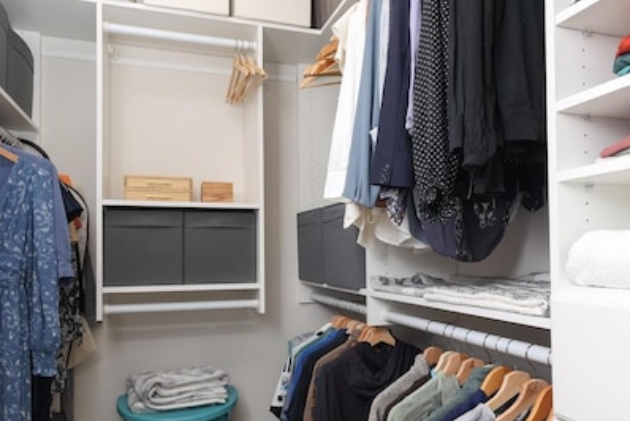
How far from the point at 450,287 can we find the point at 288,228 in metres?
1.17

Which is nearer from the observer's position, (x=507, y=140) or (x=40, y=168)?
(x=507, y=140)

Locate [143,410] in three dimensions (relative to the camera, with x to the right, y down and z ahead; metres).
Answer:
(-0.67, 0.79, 1.84)

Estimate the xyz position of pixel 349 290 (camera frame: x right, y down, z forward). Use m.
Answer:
(0.13, 0.30, 1.79)

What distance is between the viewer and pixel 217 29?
6.75ft

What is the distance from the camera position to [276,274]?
7.68ft

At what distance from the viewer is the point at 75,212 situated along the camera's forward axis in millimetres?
1735

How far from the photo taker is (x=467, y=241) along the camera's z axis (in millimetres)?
1226

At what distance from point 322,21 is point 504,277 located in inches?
53.0

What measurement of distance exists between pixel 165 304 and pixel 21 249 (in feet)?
1.90

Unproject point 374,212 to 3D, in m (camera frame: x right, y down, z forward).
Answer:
(0.17, 0.01, 1.38)

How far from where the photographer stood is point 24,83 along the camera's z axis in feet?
6.30

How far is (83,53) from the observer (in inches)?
84.4

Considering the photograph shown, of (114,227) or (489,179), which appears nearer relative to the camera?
(489,179)

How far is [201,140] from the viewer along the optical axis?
2.27 meters

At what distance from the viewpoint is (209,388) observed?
1934 millimetres

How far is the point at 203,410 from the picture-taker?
1857 millimetres

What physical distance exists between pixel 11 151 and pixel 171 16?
0.81 metres

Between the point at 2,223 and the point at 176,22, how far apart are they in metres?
1.04

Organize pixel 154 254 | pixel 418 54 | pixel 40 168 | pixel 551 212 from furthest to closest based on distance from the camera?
1. pixel 154 254
2. pixel 40 168
3. pixel 418 54
4. pixel 551 212

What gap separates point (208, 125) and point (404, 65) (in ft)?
4.15

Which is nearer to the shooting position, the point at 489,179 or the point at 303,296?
the point at 489,179

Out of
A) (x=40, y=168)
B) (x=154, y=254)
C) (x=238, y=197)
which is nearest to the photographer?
(x=40, y=168)
